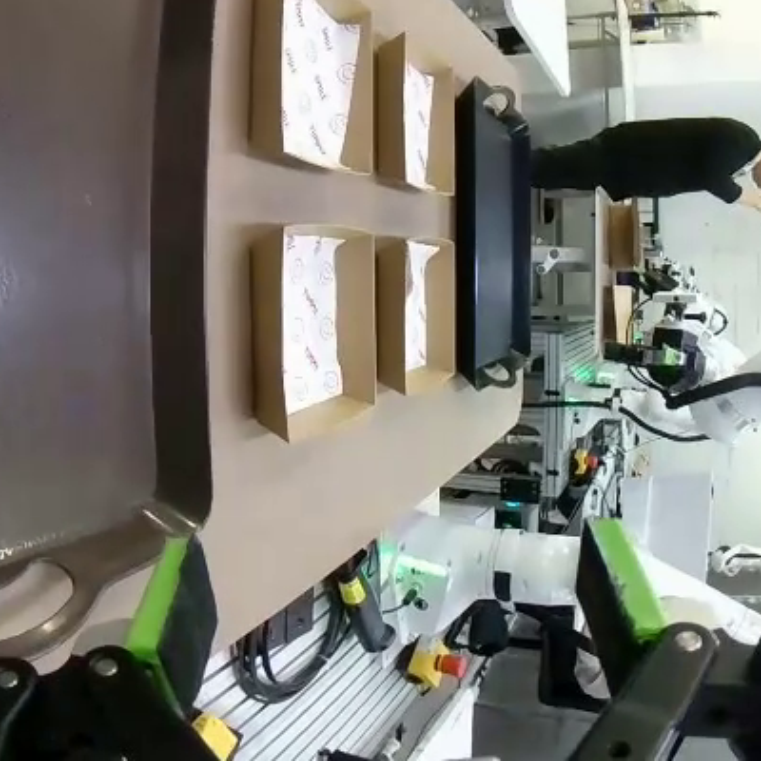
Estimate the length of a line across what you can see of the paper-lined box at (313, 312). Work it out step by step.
Real span ≈ 15.5 cm
Edges: (311, 224), (316, 434)
Apparent span = √((316 − 311)² + (434 − 224)²) = 210 px
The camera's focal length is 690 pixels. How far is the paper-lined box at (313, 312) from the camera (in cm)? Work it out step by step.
Depth = focal length × real span / apparent span = 690 × 15.5 / 210 = 50.9 cm
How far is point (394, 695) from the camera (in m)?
1.017
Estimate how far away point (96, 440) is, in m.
0.326
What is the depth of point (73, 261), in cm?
31.1
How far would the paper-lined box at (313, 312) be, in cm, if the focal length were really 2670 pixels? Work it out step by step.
Depth = focal length × real span / apparent span = 2670 × 15.5 / 210 = 197.1 cm
